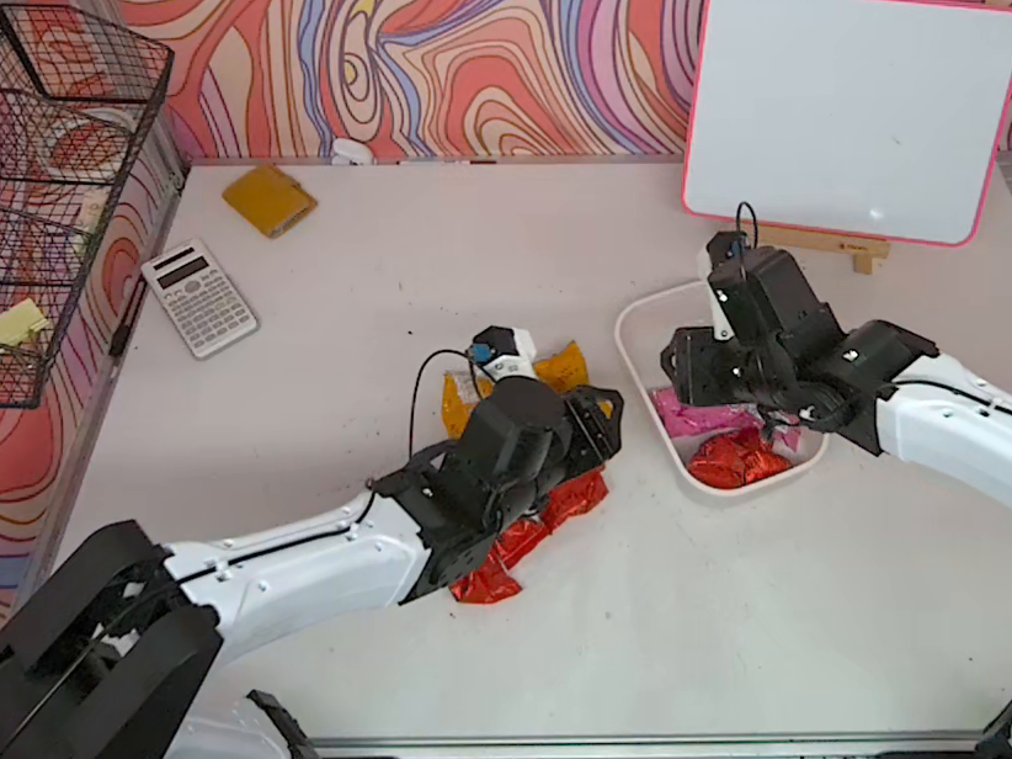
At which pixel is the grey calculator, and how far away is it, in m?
(196, 295), 1.069 m
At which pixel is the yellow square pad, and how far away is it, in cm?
(273, 201), 118.0 cm
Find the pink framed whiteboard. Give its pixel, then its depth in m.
(851, 117), 1.027 m
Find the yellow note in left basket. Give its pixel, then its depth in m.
(20, 324), 0.725 m
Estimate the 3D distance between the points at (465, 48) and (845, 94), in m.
0.463
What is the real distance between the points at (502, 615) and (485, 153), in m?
0.631
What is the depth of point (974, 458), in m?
0.534
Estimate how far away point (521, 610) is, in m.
0.859
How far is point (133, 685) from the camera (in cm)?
42.7
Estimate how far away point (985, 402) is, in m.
0.547
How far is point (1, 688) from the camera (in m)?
0.441
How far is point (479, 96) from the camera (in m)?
1.188
